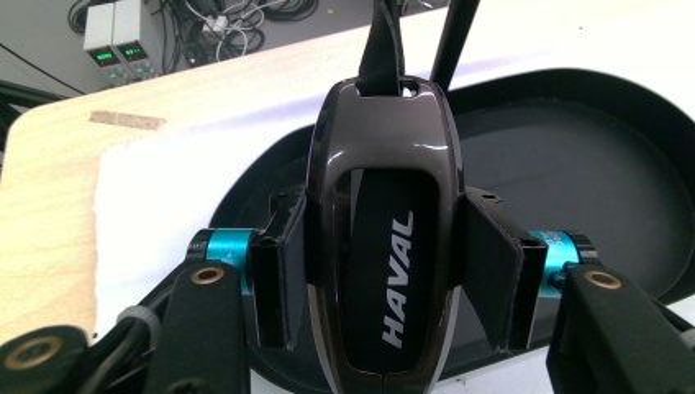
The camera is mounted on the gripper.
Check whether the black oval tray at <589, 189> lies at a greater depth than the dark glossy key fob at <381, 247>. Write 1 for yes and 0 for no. 1
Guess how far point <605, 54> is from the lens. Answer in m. 0.276 meters
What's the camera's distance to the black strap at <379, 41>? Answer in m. 0.080 meters
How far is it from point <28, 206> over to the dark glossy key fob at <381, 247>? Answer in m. 0.310 meters
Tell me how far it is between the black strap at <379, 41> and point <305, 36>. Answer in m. 1.268 meters
